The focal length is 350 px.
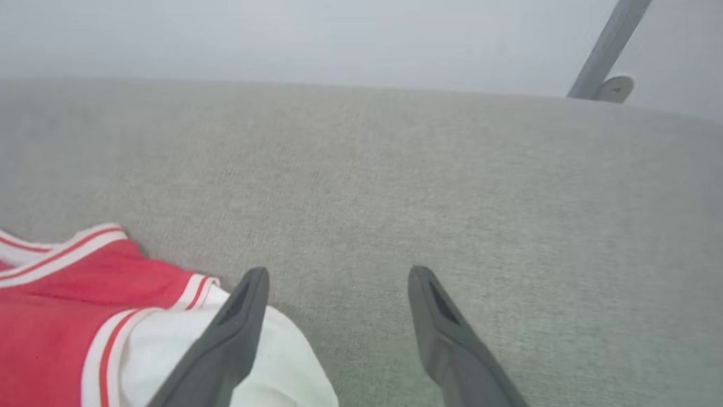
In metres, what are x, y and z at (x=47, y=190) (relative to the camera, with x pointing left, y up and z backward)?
(0.253, 0.011, -0.256)

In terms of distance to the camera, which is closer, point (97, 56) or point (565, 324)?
point (565, 324)

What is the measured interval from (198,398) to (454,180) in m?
0.231

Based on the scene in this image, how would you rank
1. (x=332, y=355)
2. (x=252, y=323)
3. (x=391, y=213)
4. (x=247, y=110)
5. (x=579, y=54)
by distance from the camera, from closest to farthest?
(x=252, y=323) < (x=332, y=355) < (x=391, y=213) < (x=247, y=110) < (x=579, y=54)

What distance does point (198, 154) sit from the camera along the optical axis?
0.279 m

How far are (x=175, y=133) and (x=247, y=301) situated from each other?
259 millimetres

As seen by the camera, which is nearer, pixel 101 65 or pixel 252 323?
pixel 252 323

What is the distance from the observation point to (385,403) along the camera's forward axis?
0.580ft

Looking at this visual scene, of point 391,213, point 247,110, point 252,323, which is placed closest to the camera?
point 252,323

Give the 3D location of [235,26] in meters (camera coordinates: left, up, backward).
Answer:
(0.169, 0.239, -0.464)

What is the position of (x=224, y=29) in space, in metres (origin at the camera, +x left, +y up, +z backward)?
(0.186, 0.238, -0.466)

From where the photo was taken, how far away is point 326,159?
0.905ft

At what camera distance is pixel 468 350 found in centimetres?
7.7

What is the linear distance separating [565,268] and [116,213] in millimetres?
309

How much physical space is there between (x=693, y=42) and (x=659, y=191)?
0.395 metres

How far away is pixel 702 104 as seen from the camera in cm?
57.7

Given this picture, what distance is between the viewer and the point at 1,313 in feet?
0.515

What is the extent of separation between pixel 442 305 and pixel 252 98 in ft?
0.991

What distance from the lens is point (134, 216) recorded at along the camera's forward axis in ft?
0.787

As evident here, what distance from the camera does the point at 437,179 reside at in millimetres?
265

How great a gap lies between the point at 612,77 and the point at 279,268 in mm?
590

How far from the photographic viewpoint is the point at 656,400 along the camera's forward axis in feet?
0.592

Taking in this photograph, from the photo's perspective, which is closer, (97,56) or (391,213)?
(391,213)
